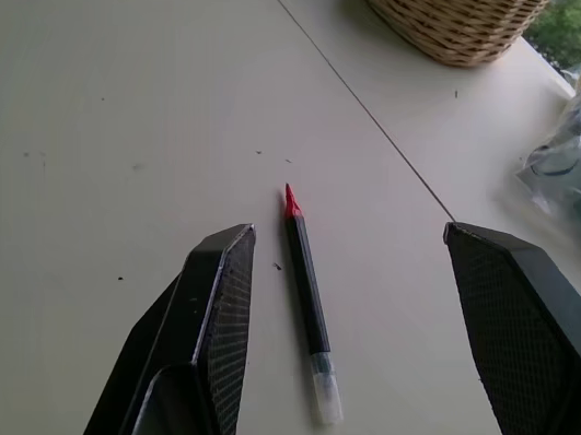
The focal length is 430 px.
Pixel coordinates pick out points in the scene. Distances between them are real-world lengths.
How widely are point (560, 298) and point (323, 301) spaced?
187 millimetres

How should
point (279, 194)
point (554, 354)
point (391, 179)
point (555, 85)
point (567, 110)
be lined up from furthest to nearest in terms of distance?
point (555, 85) > point (567, 110) > point (391, 179) > point (279, 194) > point (554, 354)

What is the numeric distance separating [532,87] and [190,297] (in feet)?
2.002

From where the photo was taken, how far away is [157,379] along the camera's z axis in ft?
0.188

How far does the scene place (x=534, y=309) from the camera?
6.5 cm

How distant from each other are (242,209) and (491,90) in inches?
15.21

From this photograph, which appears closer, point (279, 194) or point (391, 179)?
point (279, 194)

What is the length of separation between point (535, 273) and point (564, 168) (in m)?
0.345

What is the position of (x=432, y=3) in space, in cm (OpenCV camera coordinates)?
(13.9, -21.0, 42.0)

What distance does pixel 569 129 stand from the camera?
1.265 ft

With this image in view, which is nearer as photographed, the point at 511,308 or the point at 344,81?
the point at 511,308

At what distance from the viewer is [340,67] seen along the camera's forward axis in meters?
0.408

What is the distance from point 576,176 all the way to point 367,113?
7.13 inches

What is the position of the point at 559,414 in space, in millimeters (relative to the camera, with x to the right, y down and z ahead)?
(39, 28, 61)

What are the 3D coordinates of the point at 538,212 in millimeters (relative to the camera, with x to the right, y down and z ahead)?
(221, -4, 383)

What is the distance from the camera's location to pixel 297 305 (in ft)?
0.785

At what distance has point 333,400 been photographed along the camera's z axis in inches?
8.42

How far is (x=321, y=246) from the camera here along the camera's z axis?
272mm

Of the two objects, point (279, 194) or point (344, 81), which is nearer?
point (279, 194)

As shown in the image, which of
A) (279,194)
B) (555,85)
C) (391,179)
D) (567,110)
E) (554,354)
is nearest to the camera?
(554,354)

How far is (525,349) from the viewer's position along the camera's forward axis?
0.068 m

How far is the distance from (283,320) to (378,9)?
0.374 m

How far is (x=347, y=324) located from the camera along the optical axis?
245mm
